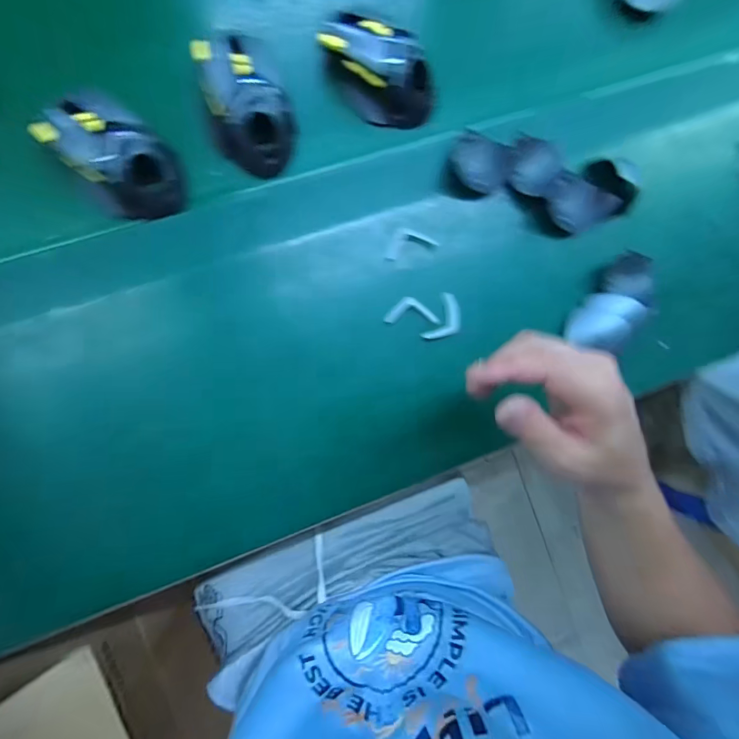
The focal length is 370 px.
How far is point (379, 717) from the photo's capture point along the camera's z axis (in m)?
0.28

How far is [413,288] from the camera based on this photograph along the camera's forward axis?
1.143 ft

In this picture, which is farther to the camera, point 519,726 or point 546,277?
point 546,277

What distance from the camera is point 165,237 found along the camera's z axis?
34.2 centimetres

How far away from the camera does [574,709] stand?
0.23 metres

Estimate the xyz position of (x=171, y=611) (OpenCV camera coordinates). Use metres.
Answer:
(-0.359, 0.438, 0.677)

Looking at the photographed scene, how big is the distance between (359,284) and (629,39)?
0.41 metres

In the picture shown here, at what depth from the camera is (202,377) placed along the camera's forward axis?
37.3 cm

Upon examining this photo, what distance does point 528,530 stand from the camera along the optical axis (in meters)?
1.03

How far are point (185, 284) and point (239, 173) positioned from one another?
0.11m

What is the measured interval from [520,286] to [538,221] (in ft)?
0.21

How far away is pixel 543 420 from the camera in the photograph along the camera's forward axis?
0.22 metres

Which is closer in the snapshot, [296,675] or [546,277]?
[296,675]

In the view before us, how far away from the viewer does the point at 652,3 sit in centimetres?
38.2

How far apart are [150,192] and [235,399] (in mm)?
197

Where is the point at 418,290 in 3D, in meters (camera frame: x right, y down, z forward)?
(0.046, -0.074, 0.349)

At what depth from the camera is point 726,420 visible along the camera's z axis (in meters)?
0.36

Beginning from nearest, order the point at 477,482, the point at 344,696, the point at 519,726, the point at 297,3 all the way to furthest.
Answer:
the point at 519,726, the point at 344,696, the point at 297,3, the point at 477,482

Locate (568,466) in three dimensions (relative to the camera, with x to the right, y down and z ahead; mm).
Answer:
(123, 60, 231)

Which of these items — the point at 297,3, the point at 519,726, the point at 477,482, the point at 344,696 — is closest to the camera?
the point at 519,726

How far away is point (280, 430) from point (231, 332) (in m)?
0.11

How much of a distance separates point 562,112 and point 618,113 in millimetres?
66

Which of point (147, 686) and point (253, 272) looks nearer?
point (253, 272)
